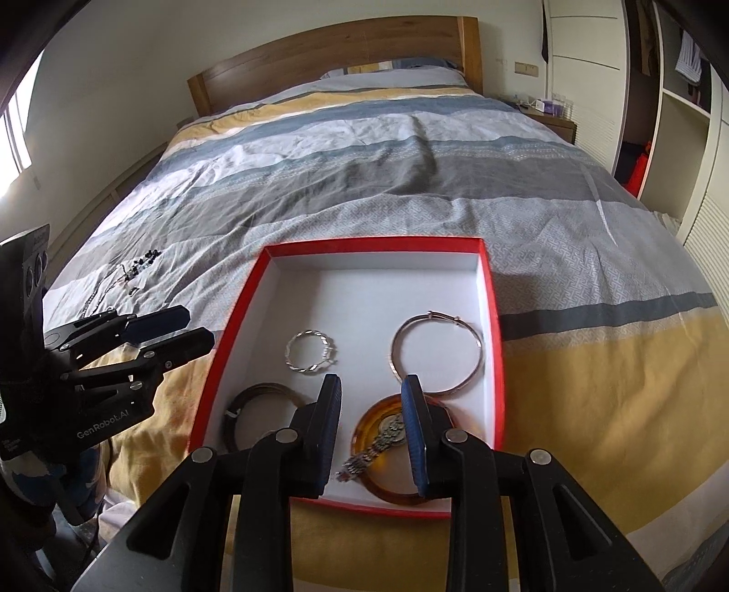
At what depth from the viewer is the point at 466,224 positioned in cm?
28.2

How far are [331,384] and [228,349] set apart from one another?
14.0 cm

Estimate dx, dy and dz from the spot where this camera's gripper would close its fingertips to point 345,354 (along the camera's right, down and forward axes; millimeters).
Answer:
(-21, -2, 89)

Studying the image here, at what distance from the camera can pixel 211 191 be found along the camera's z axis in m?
0.506

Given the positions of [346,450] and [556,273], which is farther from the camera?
[556,273]

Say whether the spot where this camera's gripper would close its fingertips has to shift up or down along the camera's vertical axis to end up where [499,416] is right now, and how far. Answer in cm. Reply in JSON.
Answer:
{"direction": "down", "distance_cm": 2.5}

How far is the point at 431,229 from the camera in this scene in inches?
10.98

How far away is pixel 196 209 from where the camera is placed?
1.496 ft

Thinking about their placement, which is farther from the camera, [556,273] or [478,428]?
[556,273]

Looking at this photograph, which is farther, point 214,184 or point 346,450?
point 214,184

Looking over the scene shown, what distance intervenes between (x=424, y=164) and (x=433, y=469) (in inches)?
16.64

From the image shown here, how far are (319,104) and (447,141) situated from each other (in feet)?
2.854

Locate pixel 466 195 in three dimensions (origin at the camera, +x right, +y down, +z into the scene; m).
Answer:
(0.122, -0.148, 0.324)

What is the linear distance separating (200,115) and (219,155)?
1.201m

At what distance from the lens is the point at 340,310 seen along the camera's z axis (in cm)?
24.3

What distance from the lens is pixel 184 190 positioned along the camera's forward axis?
0.583m

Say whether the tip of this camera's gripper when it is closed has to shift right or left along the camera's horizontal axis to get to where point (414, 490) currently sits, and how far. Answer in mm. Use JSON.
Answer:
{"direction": "right", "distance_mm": 26}

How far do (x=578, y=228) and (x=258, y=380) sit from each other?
1.230 ft

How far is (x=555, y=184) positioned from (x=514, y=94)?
160.5cm

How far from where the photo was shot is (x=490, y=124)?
1.771 feet

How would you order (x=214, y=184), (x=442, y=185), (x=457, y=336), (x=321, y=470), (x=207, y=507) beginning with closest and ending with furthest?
(x=207, y=507) < (x=321, y=470) < (x=457, y=336) < (x=442, y=185) < (x=214, y=184)

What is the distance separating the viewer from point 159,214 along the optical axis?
0.508 meters

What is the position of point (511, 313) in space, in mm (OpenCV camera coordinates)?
(115, 2, 209)

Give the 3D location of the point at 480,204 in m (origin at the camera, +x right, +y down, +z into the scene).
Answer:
(0.132, -0.128, 0.306)

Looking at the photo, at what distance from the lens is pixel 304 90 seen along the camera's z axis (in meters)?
1.062

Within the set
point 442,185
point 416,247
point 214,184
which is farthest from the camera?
point 214,184

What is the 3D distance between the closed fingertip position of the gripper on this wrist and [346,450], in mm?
77
